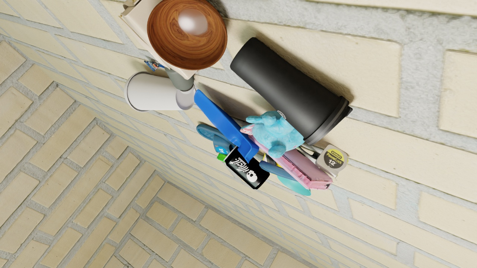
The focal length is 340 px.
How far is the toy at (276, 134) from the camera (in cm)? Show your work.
Edges: (250, 115), (291, 149)
Physical size parallel to the image plane ≈ 11.8 cm
Apparent size = √((291 - 250)² + (149 - 115)²) = 53 px
Depth = focal length × physical size / apparent size = 340 × 11.8 / 53 = 75.7 cm
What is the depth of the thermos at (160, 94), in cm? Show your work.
Edges: (124, 91), (195, 91)
Physical size parallel to the image plane ≈ 21.8 cm
Apparent size = 195 - 124 = 71 px
Depth = focal length × physical size / apparent size = 340 × 21.8 / 71 = 104.4 cm
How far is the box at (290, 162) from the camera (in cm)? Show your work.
Edges: (252, 135), (316, 189)
Physical size parallel to the image plane ≈ 20.6 cm
Apparent size = √((316 - 252)² + (189 - 135)²) = 84 px
Depth = focal length × physical size / apparent size = 340 × 20.6 / 84 = 83.4 cm
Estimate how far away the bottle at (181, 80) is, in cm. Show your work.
Edges: (165, 70), (194, 80)
Physical size parallel to the image plane ≈ 8.0 cm
Apparent size = √((194 - 165)² + (80 - 70)²) = 31 px
Depth = focal length × physical size / apparent size = 340 × 8.0 / 31 = 87.7 cm
